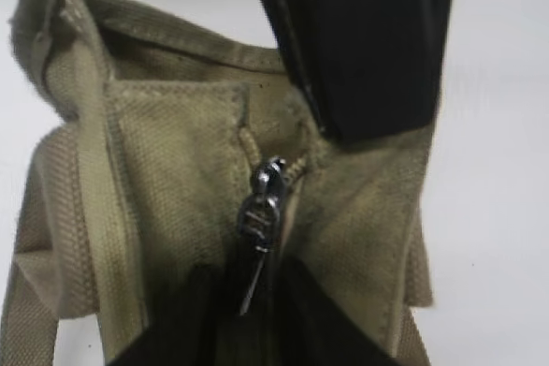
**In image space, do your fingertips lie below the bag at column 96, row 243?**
Yes.

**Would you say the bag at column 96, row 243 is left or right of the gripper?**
That's left.

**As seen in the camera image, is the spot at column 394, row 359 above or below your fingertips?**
The spot at column 394, row 359 appears below the fingertips in the camera image.

